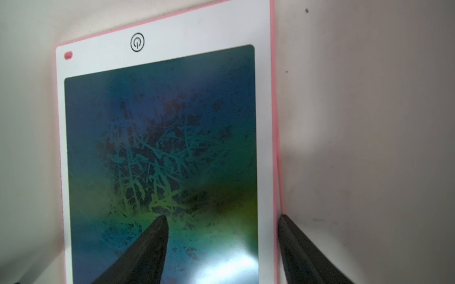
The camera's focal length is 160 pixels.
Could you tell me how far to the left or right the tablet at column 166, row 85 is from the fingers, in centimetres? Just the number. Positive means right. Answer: -4.0
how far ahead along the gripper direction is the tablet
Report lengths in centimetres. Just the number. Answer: 5.0
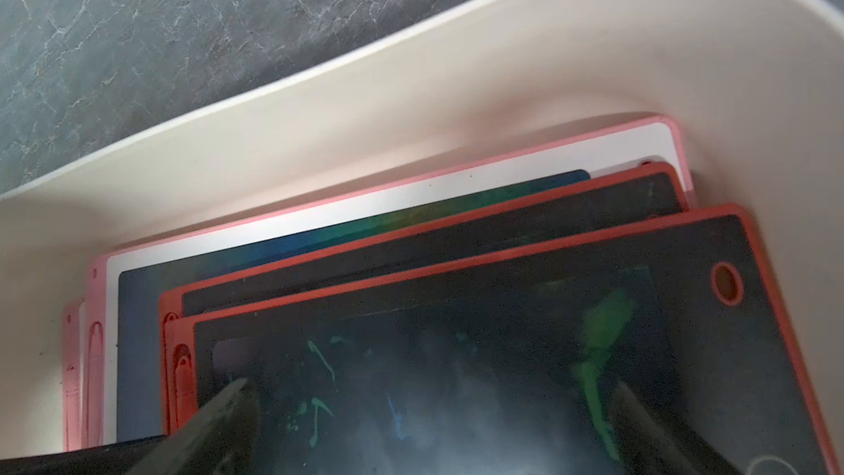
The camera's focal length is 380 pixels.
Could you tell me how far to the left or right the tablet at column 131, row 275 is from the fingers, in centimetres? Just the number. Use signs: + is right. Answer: -16.2
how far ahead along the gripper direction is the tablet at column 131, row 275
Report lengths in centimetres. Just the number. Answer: 9.9
